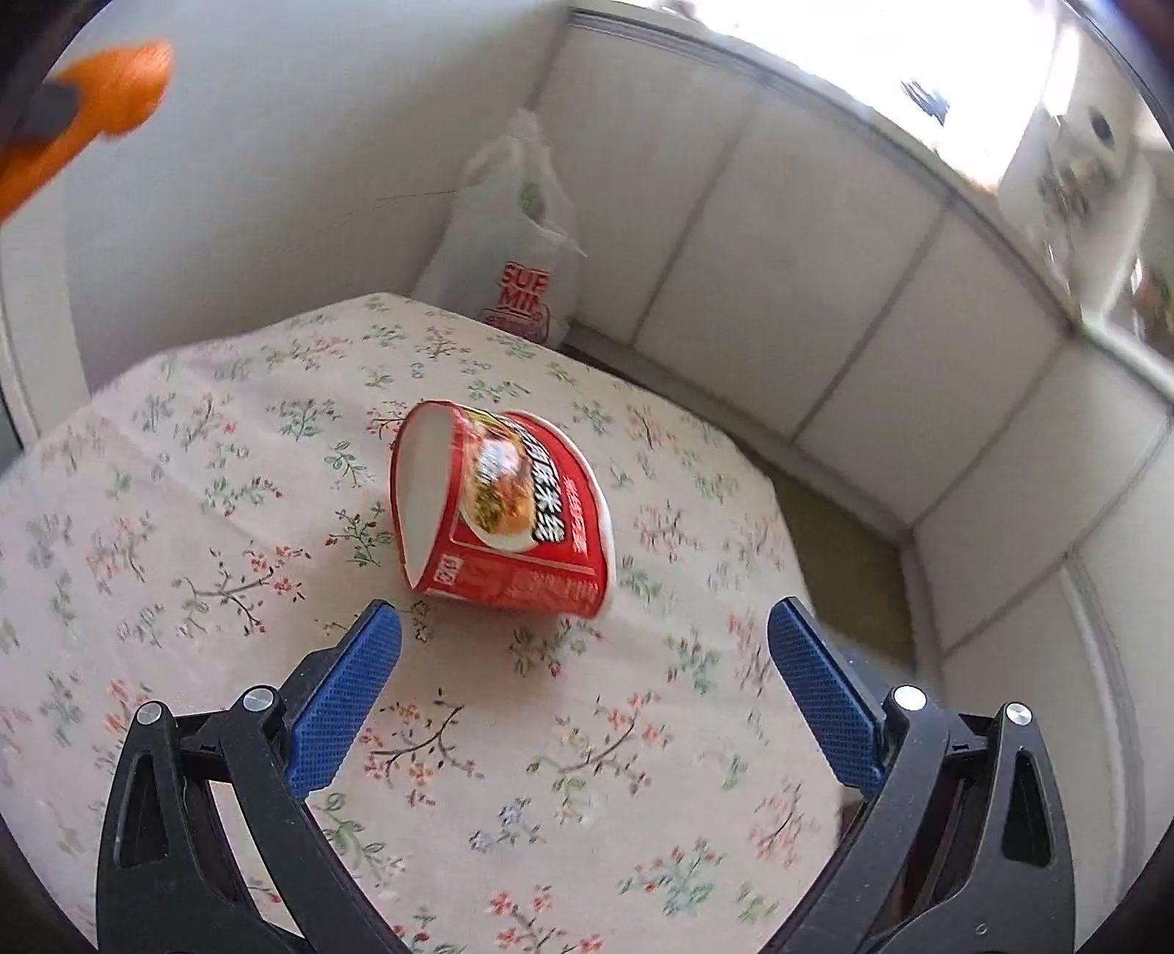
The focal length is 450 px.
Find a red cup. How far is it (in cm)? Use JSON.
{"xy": [499, 508], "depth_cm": 18.3}
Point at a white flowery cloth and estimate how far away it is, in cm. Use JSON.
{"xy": [621, 780], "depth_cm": 18.3}
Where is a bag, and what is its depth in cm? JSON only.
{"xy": [503, 266], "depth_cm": 68.9}
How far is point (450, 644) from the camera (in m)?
0.205
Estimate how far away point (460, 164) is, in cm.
63.3
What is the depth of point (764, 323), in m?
0.790
